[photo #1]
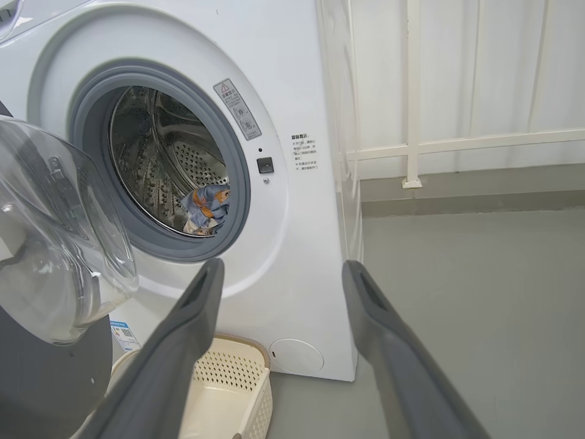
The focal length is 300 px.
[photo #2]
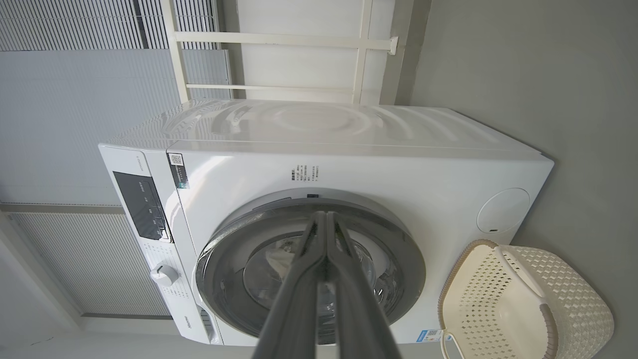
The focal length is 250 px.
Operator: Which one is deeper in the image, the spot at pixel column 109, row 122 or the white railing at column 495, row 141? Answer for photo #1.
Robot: white railing at column 495, row 141
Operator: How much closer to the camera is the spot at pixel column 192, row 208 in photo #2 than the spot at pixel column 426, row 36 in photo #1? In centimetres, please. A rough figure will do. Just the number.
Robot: 51
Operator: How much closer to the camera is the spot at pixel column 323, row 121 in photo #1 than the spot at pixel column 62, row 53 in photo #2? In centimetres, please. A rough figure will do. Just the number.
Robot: 63
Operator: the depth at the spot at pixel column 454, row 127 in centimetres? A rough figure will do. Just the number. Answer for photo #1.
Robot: 105
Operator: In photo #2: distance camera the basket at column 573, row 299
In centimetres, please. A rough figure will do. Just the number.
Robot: 32
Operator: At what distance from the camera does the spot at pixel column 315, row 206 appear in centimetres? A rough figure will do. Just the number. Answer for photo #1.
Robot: 40
